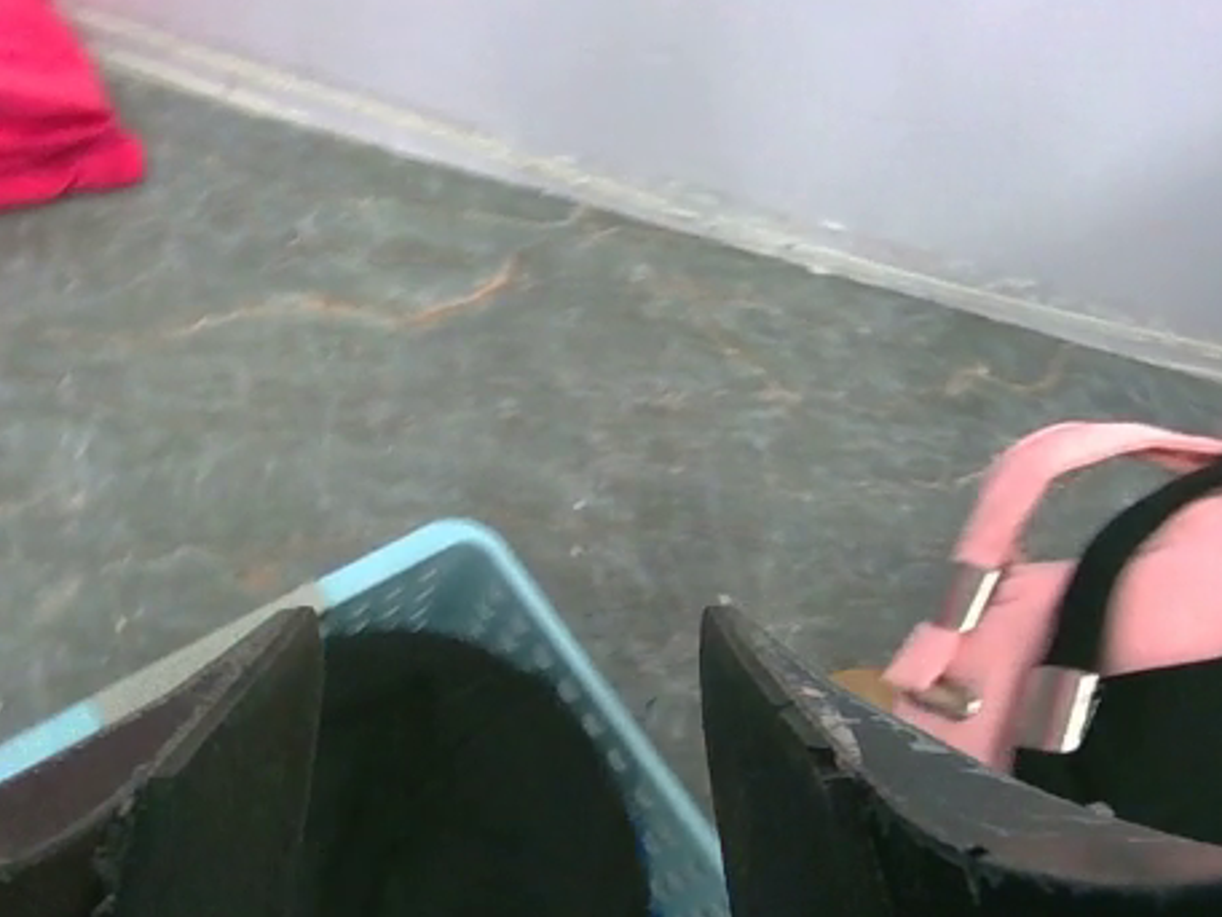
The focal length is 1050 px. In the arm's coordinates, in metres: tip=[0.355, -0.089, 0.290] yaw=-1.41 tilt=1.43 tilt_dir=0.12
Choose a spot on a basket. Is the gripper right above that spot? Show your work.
Basket: at (448, 577)
Spot straight below the gripper: (377, 853)
Gap right in the image ≈ 0.028 m
Gap up in the image ≈ 0.115 m
Image right, in the arm's axes = (cos(yaw), sin(yaw)) = (cos(-1.41), sin(-1.41)) = (0.160, -0.987)
Image up, in the arm's axes = (-sin(yaw), cos(yaw)) = (0.987, 0.160)
Move = gap right × image right + gap up × image up = 0.028 × (0.160, -0.987) + 0.115 × (0.987, 0.160) = (0.118, -0.009) m
New position = tip + move = (0.355, -0.089) + (0.118, -0.009) = (0.473, -0.098) m
Length of the move = √(0.118² + (-0.009)²) = 0.118 m
Lined up (within 0.02 m)? 0.118 ≥ 0.02, so no
